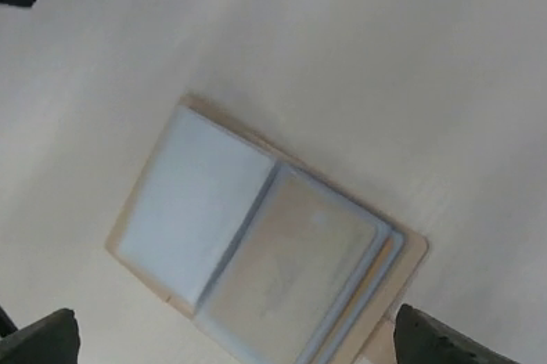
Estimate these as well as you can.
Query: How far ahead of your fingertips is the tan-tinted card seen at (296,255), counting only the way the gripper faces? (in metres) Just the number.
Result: 0.088
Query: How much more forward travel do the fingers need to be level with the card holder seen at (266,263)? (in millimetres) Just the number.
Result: 89
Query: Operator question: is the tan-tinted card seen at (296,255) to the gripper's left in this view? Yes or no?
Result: No.
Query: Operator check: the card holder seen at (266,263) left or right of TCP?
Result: right
